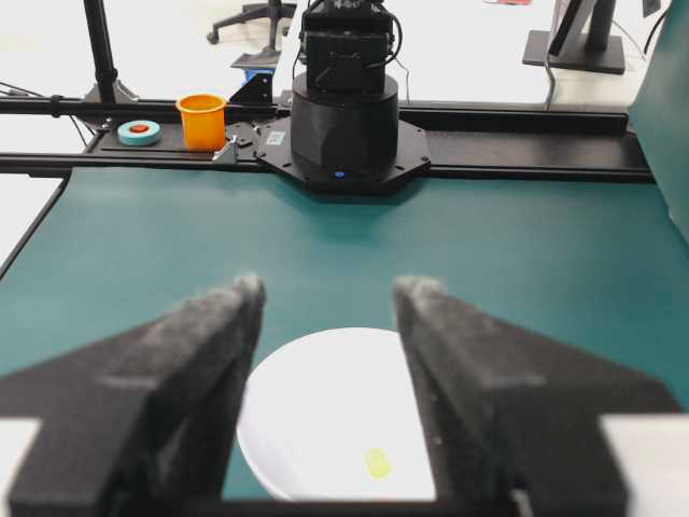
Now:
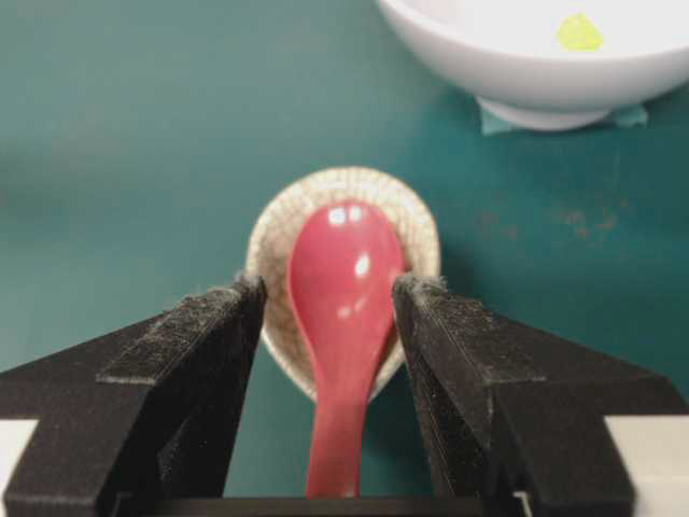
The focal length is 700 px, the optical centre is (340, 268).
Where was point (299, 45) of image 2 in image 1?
hidden
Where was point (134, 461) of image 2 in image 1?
on the gripper
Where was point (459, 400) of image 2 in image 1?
on the gripper
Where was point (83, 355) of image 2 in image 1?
on the gripper
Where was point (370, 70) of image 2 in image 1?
hidden
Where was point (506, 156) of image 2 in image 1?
out of view
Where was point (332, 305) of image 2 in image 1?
out of view
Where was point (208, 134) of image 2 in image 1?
hidden
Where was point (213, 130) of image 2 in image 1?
hidden
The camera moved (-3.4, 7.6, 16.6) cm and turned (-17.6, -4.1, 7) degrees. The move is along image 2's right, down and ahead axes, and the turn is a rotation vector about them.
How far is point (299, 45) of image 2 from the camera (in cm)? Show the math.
Same point in image 1: hidden, so can't triangulate
Depth by eye ≈ 34.4 cm
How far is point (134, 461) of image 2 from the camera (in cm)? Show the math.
Same point in image 1: it moves with the camera, so can't triangulate
Depth by eye ≈ 8.1 cm
